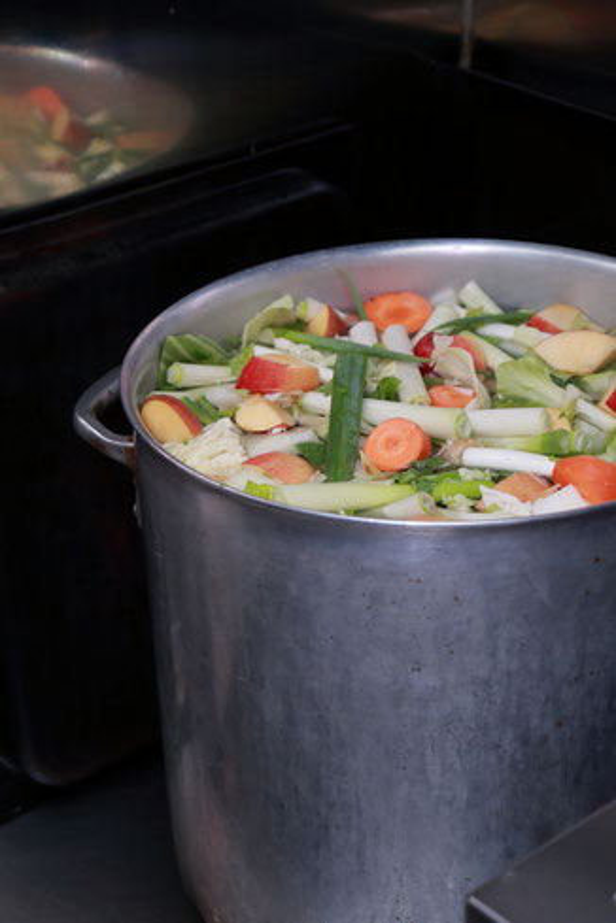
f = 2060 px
how far away is the green leafy vegetable at (344, 346) from the camera in this shot
(Unit: feet)
The camera is 4.4 ft from the green leafy vegetable at (344, 346).
Estimate how far from the lens the apple slice with red skin at (278, 374) is. (Unit: feet)
That's 4.4 ft.
How far away does the chopped vegetable at (344, 416) sit from the point where this was shot? (Unit: feet)
Around 4.2 ft.
Is the sliced white vegetable at (393, 408) less than 5 ft out from the lens? (yes/no)
yes
Camera-to-sliced carrot at (397, 444) range? (Unit: feet)
That's 4.1 ft.
depth of the surface at (395, 170)
(Unit: feet)
Maybe 5.4 ft.
